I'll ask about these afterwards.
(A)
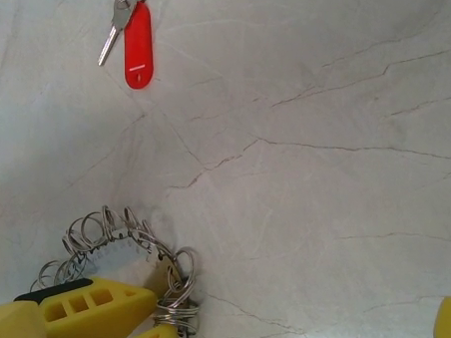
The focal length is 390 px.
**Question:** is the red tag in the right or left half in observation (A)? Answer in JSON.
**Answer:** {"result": "left"}

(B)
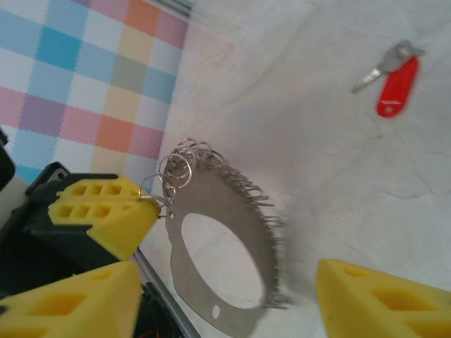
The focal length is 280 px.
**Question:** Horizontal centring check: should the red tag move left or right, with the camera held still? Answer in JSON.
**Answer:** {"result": "left"}

